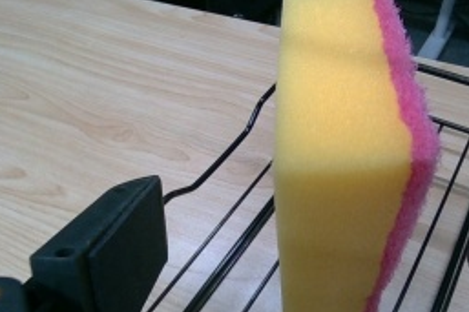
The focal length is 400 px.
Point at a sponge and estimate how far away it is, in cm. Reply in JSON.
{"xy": [347, 166], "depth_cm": 7.3}
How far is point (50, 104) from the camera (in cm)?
31.6
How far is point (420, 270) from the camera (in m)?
0.210
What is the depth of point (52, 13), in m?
0.416
